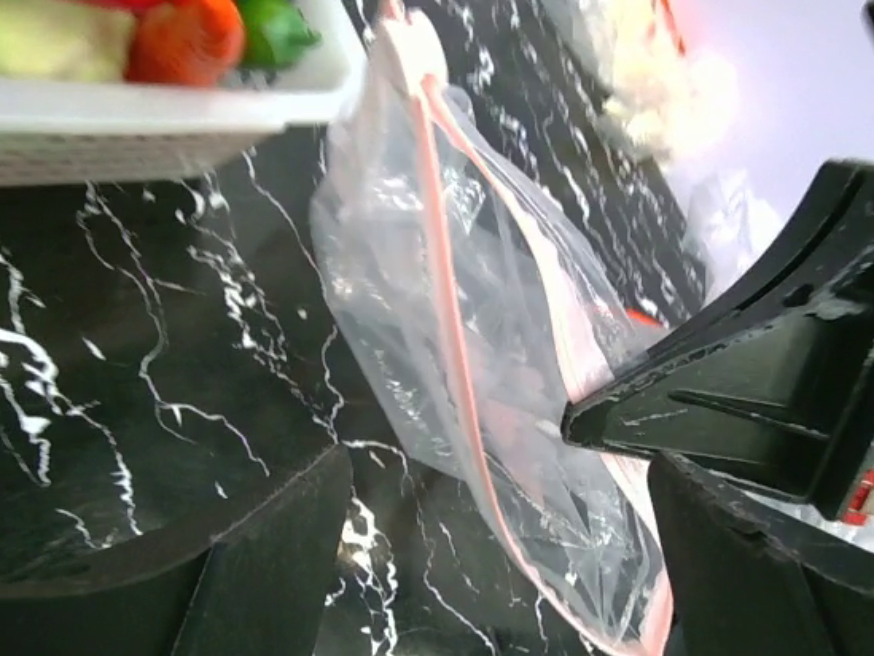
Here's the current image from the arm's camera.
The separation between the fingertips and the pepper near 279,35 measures twenty-two centimetres.
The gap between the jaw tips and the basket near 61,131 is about seventeen centimetres.
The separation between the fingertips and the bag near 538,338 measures six centimetres.
